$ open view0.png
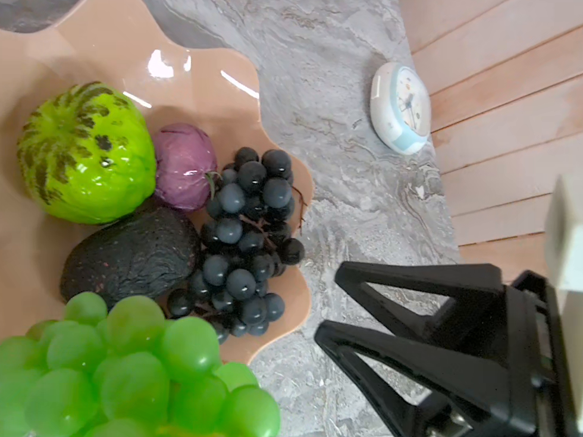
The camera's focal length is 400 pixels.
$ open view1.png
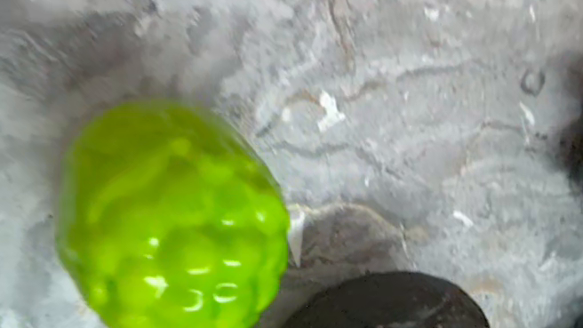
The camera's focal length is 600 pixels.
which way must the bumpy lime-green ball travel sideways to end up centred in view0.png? right
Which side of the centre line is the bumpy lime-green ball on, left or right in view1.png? left
